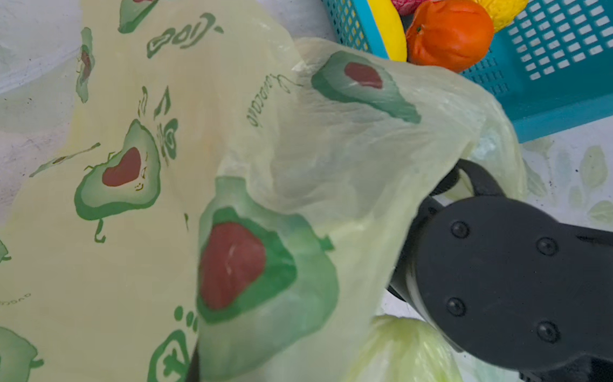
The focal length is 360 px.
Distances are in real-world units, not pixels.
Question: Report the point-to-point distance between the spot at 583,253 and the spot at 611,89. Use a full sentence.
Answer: The vector from the spot at 583,253 to the spot at 611,89 has a length of 33.2 cm.

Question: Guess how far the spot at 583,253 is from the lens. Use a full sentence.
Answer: Along the camera's viewing axis, the spot at 583,253 is 15.1 cm out.

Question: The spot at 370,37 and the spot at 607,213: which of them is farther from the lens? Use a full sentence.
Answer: Measured from the camera, the farther of the spot at 370,37 and the spot at 607,213 is the spot at 607,213.

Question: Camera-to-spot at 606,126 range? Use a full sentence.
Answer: The z-distance from the camera to the spot at 606,126 is 49.7 cm.

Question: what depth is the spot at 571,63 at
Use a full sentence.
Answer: From the viewpoint of this photo, the spot at 571,63 is 42.2 cm away.

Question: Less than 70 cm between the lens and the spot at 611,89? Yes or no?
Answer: yes

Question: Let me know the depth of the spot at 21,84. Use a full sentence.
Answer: Seen from the camera, the spot at 21,84 lies at a depth of 29.6 cm.

